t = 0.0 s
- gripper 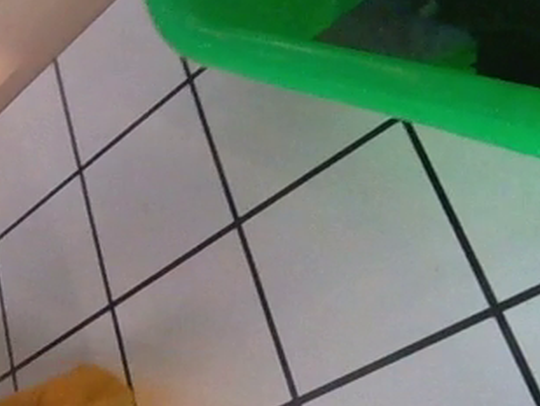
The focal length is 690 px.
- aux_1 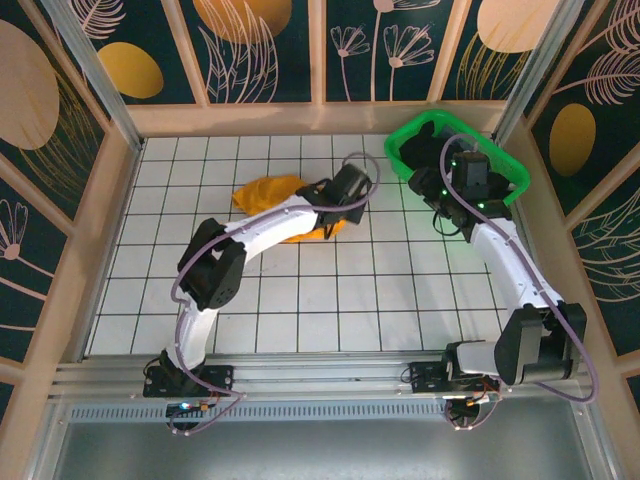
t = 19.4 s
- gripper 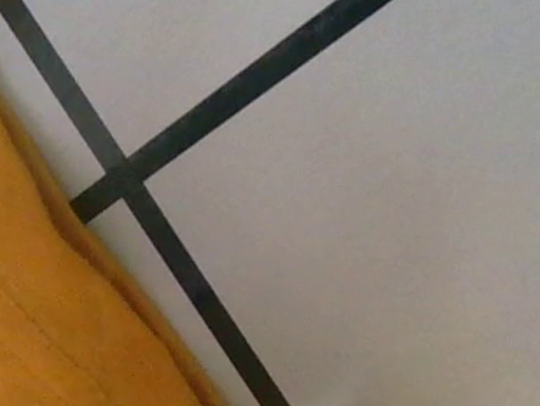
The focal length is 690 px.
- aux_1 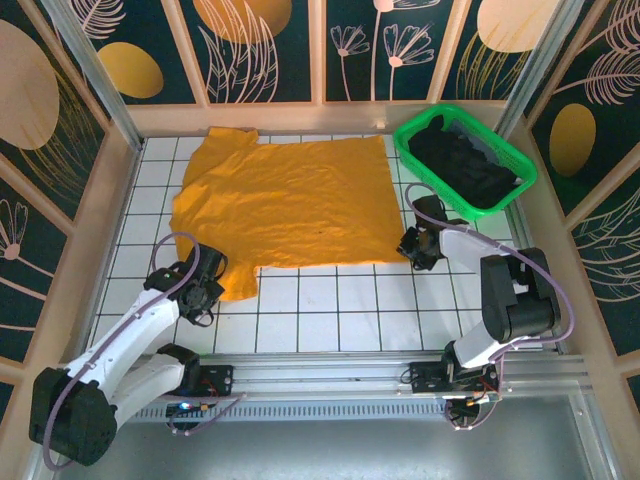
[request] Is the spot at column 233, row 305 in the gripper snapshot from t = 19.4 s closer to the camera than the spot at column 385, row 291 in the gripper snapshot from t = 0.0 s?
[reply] yes
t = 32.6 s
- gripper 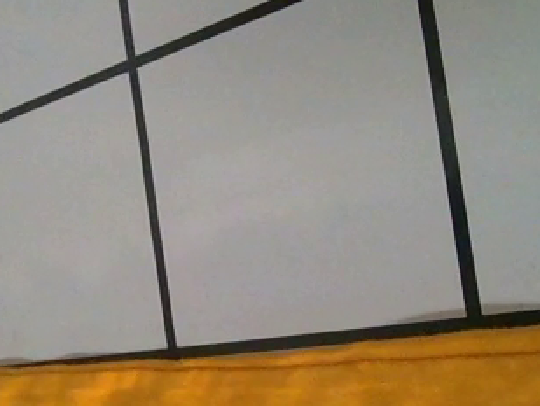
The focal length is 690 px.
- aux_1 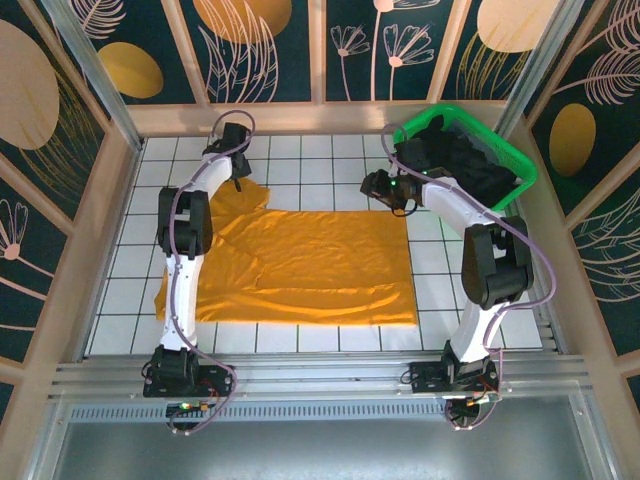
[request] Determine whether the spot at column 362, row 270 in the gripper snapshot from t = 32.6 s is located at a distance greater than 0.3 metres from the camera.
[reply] no
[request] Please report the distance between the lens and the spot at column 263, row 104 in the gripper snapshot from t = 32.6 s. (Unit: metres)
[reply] 0.214 metres
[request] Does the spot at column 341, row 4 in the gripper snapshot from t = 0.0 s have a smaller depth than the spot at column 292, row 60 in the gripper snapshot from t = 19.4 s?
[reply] no
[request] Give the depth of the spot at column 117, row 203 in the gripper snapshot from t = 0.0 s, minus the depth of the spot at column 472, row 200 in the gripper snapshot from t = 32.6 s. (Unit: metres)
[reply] 0.239 metres
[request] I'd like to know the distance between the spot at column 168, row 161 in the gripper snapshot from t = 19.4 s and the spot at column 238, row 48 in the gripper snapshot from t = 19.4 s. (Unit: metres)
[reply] 0.017 metres
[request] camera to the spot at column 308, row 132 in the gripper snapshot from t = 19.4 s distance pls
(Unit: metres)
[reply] 0.090 metres
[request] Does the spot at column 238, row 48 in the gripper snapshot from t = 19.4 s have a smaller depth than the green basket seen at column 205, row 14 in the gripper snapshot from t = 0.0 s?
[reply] yes
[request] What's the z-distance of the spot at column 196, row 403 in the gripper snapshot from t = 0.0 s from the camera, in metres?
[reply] 0.349 metres
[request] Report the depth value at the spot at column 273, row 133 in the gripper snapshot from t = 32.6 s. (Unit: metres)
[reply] 0.212 metres
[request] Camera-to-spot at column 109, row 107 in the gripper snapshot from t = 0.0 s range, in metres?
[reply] 0.448 metres
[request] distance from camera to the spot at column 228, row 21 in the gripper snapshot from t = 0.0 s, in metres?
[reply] 0.292 metres
